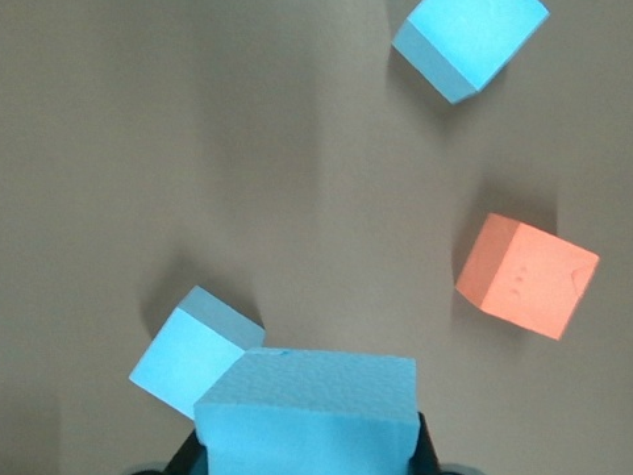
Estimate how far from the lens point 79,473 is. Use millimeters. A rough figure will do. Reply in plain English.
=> About 396 millimeters.
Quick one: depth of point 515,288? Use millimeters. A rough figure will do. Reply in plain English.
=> Looks like 322 millimeters.
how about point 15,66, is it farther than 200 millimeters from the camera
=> yes
